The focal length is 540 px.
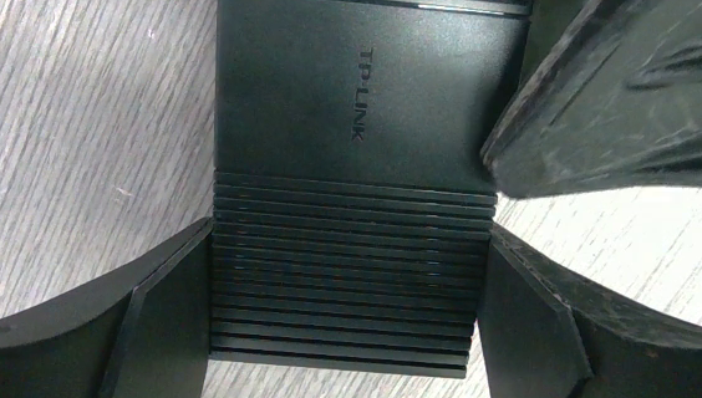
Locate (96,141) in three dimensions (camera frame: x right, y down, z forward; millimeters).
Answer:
(-67, -15, 140)

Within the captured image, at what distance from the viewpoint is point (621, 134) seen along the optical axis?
0.10 m

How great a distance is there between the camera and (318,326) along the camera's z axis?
0.439 ft

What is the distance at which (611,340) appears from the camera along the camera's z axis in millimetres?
69

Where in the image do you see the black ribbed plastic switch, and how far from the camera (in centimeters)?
(355, 113), 11.5 centimeters

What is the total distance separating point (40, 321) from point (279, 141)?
0.186 ft

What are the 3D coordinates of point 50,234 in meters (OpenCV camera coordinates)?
(-0.083, 0.010, 0.148)

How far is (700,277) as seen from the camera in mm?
177

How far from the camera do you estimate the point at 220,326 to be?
0.432ft

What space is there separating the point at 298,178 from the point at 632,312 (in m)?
0.07

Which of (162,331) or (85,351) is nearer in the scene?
(85,351)

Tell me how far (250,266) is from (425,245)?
41 millimetres

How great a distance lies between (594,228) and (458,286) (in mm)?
62

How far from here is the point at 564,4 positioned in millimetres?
117

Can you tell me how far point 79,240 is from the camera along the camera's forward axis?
0.15m

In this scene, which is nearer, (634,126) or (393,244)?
(634,126)

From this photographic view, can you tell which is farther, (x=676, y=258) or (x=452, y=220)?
(x=676, y=258)

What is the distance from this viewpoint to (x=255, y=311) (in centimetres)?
13.0
